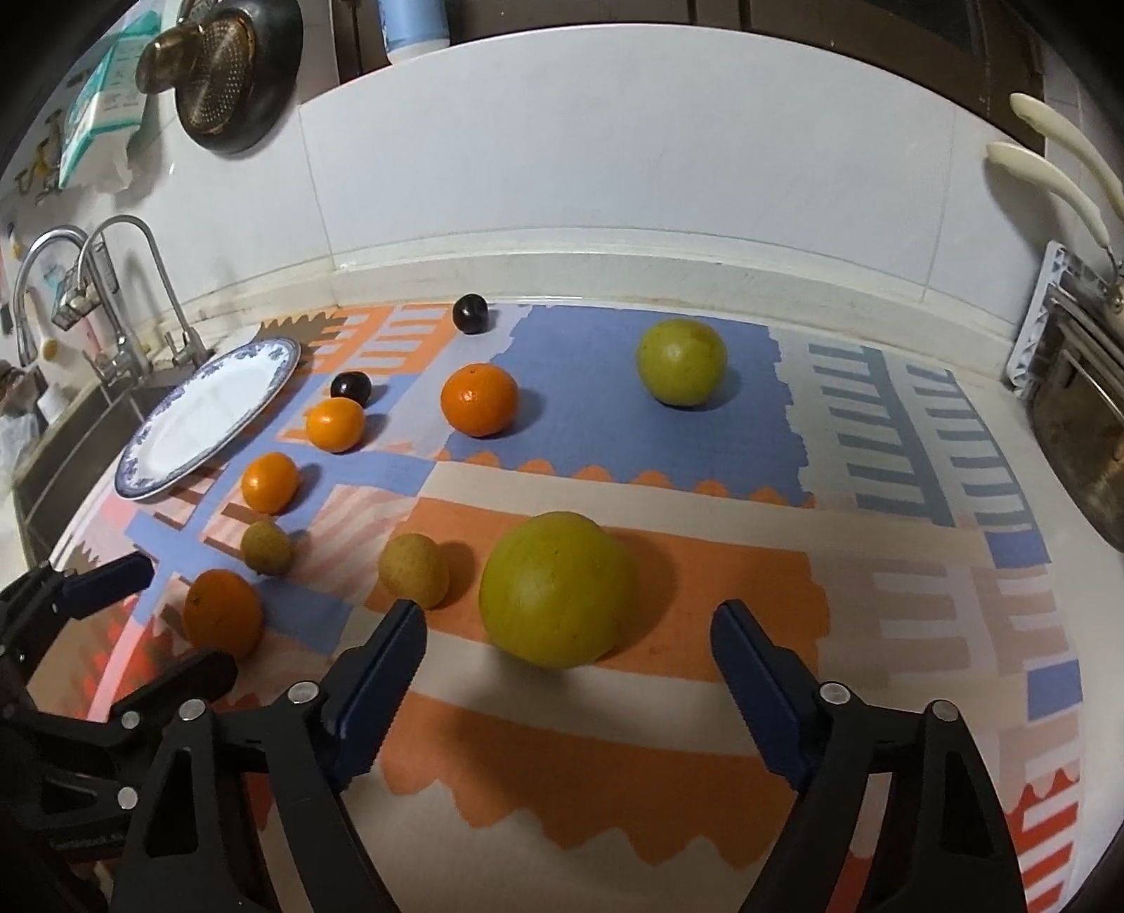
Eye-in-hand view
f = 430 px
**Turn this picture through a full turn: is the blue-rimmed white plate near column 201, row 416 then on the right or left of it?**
left

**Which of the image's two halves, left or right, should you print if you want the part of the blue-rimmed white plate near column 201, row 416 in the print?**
left

